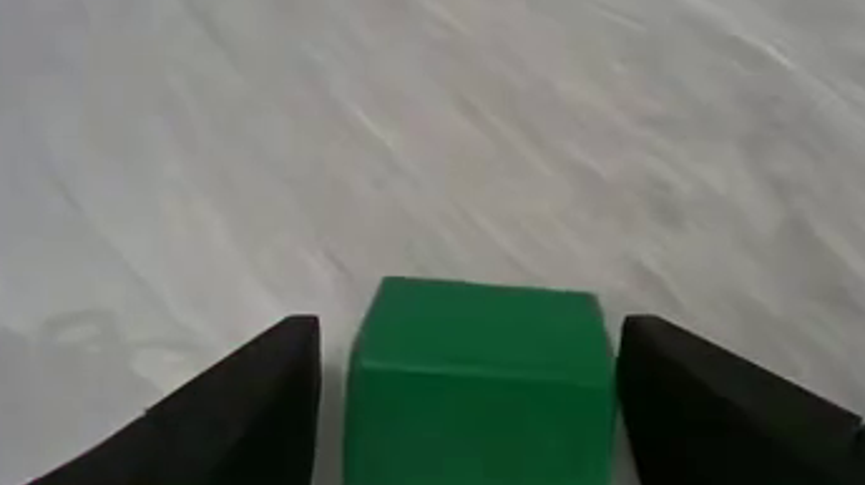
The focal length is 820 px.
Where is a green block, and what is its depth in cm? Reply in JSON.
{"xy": [476, 425], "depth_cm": 9.2}
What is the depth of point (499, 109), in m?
0.134
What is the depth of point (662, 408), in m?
0.089
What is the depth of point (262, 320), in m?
0.118
